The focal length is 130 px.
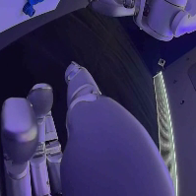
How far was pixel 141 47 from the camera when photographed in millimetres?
2417

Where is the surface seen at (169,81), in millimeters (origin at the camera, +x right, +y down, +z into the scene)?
(1252, -253, 2166)

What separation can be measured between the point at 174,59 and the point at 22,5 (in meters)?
2.715

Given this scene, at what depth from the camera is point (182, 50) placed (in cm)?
223.2

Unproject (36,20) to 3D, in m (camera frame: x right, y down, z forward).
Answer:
(-0.167, -0.185, 0.334)

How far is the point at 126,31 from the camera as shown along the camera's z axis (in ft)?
7.755

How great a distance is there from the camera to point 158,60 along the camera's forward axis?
7.976 feet

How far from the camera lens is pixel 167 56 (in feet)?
7.739

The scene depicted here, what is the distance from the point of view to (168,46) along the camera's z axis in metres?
2.287

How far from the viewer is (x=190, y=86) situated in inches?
68.32

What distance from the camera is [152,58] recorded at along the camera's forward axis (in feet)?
8.029

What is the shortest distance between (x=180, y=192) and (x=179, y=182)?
0.086 meters

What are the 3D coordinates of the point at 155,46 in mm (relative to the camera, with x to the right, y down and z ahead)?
(1080, -775, 2360)

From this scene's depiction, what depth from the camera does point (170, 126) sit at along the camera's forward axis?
1627 millimetres

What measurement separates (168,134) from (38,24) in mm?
1722

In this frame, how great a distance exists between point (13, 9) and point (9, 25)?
0.036 m
